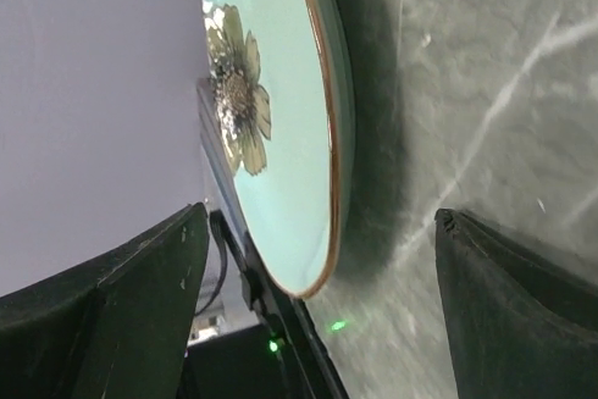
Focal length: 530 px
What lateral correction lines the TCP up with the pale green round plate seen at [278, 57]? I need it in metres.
0.024 m left
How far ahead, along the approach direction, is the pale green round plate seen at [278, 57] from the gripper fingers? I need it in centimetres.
11.2 cm
